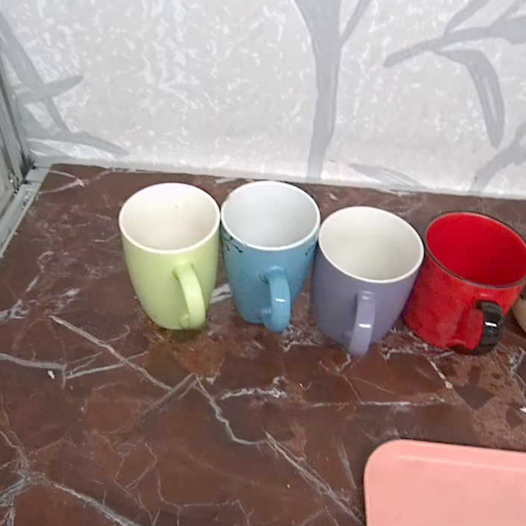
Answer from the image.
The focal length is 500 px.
[request] What's the minimum gripper opening that fits around the green mug in cm? Leave out the unit.
[reply] 7.4
[request] Where along the depth axis is the green mug, counting from the camera in cm? Leave out the unit.
[reply] 45.0
